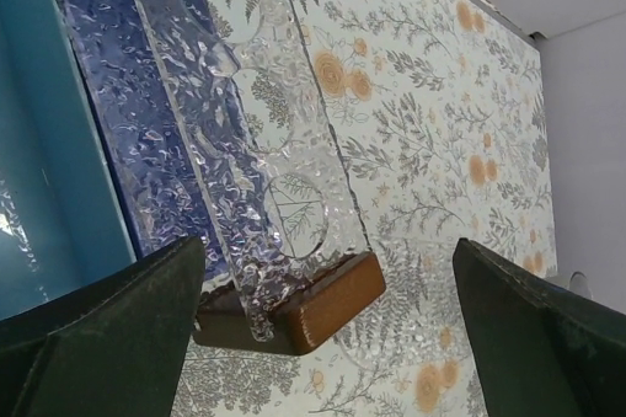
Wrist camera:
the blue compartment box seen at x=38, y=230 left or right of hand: Left
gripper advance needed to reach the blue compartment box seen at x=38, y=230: 6 centimetres
